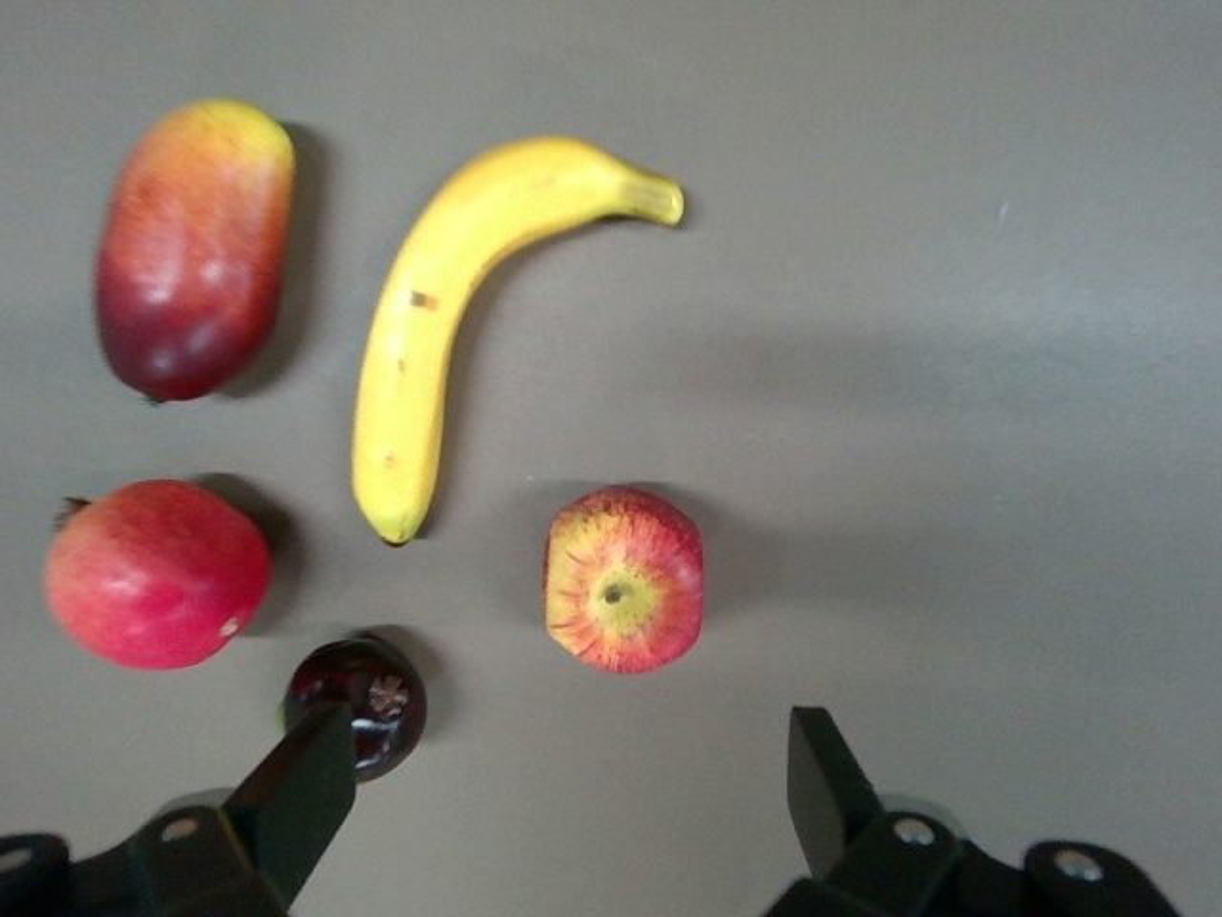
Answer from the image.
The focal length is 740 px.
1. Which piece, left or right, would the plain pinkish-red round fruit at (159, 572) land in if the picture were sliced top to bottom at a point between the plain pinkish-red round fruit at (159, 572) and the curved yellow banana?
Left.
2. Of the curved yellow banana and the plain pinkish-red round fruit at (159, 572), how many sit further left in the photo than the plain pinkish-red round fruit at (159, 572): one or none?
None.
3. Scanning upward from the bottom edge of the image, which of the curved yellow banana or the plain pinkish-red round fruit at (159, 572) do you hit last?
The curved yellow banana.
